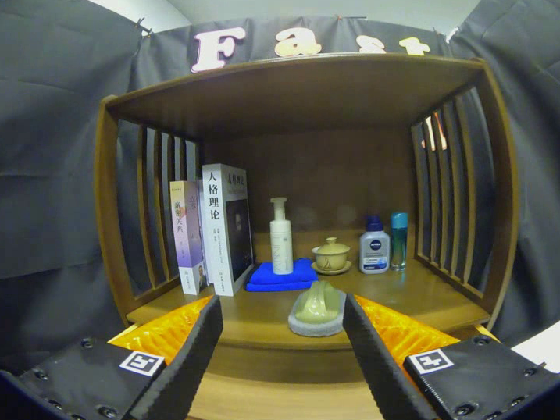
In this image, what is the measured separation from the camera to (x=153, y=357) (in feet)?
0.225

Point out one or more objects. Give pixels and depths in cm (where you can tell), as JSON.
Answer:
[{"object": "saucer", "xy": [342, 270], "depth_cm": 50.7}, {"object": "worktop", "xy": [445, 301], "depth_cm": 31.1}, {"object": "blue cap", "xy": [374, 222], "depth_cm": 48.8}, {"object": "paler wooden band", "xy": [280, 400]}]

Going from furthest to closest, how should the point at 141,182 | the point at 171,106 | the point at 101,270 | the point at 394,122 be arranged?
the point at 101,270
the point at 394,122
the point at 141,182
the point at 171,106

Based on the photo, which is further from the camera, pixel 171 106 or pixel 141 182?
pixel 141 182

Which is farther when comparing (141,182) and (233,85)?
(141,182)

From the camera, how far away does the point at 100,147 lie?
0.970 feet

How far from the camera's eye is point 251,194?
62.3cm

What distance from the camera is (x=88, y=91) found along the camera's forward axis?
73.9 cm

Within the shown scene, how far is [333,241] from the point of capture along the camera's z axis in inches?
21.01

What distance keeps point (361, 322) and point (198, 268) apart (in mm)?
394

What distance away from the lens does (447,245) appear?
1.337 ft

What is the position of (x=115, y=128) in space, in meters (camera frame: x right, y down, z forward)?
(-0.259, -0.142, 0.320)

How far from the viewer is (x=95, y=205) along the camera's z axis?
297mm

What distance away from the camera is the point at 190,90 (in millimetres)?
301

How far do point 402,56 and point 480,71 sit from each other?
0.117 metres

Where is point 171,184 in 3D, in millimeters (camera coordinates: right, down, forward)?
(-193, -50, 423)

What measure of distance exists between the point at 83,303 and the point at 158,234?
0.593 metres
